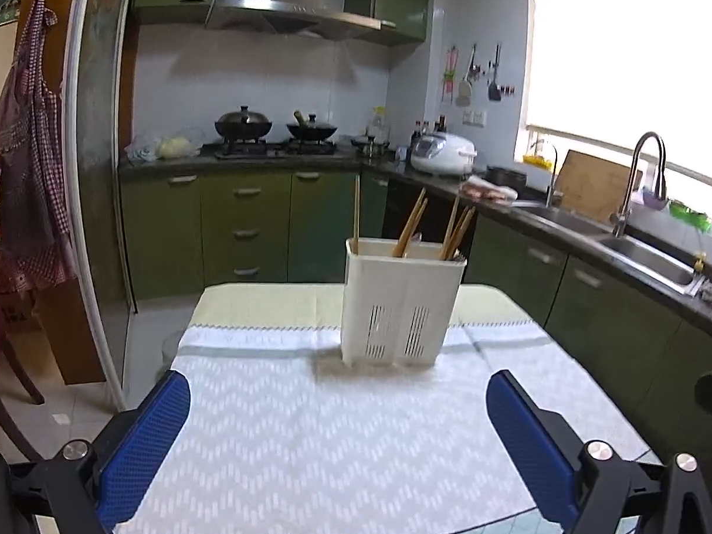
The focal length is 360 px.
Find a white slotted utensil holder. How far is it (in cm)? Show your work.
Location: (402, 301)
Opposite edges: (343, 300), (453, 307)
Span in pixels = √((453 - 343)² + (307 - 300)²) = 110 px
Physical span ≈ 13.9 cm
Distance from the camera = focal length × physical span / span in pixels = 360 × 13.9 / 110 = 45.5 cm
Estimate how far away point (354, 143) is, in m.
2.121
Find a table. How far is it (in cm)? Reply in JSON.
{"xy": [329, 453], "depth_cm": 33.5}
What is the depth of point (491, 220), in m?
1.161
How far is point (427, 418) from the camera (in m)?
0.388
